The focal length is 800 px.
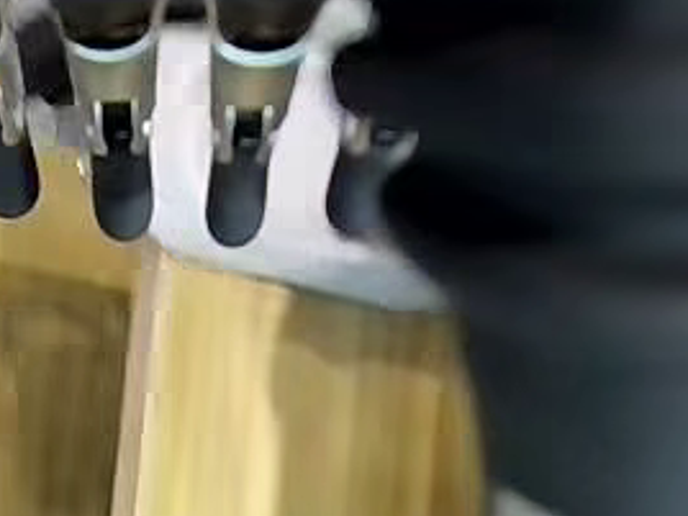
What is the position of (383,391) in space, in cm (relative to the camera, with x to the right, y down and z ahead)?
(1.9, 6.8, 40.0)

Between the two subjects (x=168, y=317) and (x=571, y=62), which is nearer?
(x=571, y=62)

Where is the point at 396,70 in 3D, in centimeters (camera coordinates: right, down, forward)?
(0.4, -1.6, 7.2)

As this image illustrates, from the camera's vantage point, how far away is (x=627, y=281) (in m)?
0.07

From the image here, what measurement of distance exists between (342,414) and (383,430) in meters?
0.03

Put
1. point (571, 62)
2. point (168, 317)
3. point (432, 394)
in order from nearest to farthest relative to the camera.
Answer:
1. point (571, 62)
2. point (168, 317)
3. point (432, 394)

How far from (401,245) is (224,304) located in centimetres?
24.7

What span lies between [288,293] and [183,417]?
77 millimetres

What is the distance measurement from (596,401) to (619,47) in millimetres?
28

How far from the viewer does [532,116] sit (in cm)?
6.4

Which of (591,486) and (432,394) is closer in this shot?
(591,486)

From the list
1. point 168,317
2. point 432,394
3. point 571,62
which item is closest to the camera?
point 571,62

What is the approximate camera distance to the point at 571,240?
6.7 cm

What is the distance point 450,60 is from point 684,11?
17 mm

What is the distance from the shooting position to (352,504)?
1.231 ft

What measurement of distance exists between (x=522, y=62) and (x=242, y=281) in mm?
272

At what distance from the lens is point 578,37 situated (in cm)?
6.0

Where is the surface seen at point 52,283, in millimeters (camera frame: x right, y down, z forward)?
(-169, 15, 449)

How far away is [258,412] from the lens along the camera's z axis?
1.085ft

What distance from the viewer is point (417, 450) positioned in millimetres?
420

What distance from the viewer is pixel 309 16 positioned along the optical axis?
0.11 m

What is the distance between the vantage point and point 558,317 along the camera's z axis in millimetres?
69

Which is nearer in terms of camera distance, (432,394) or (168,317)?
(168,317)
